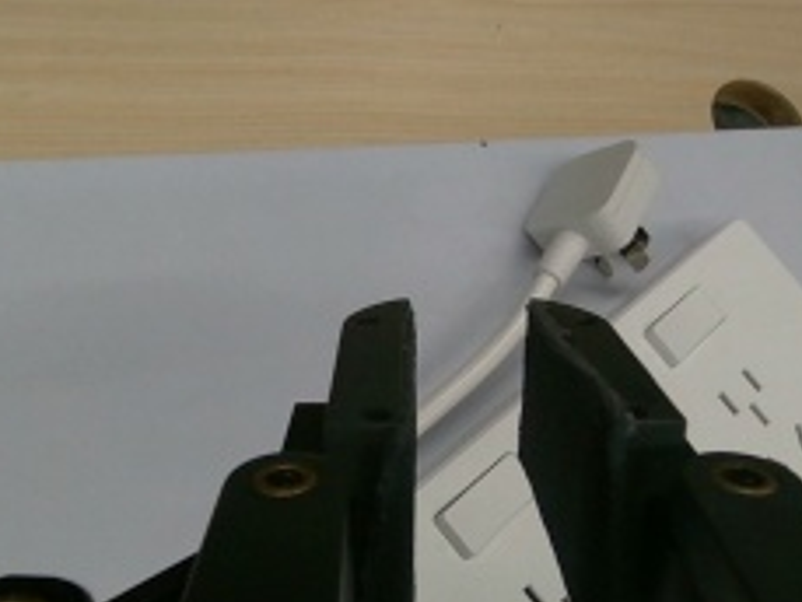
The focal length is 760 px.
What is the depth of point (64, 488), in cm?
20.0
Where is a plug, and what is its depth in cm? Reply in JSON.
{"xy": [593, 197], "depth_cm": 23.6}
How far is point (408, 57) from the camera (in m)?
0.298
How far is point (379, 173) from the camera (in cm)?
25.4
